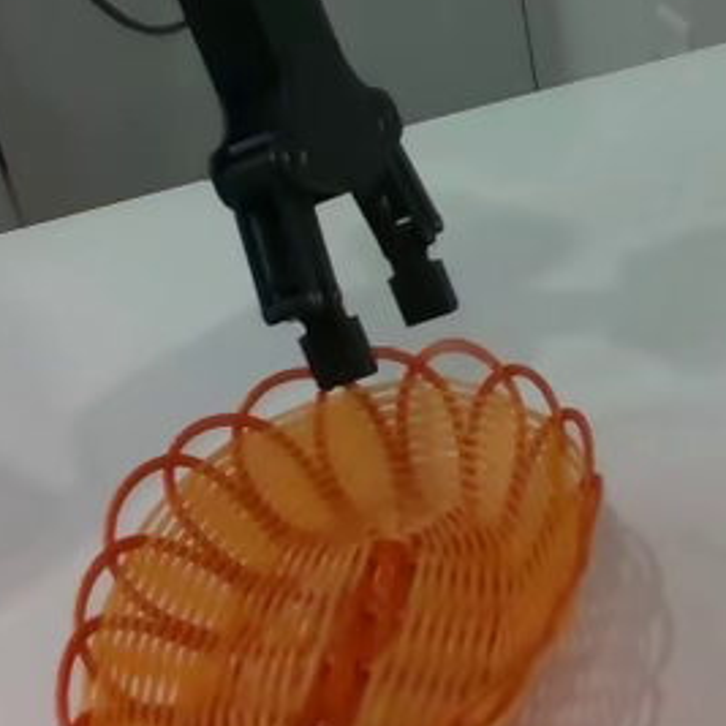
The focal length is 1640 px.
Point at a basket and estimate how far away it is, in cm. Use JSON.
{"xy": [341, 599], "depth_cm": 47.1}
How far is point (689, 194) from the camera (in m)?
0.70
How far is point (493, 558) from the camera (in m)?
0.47
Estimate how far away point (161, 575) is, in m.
0.47
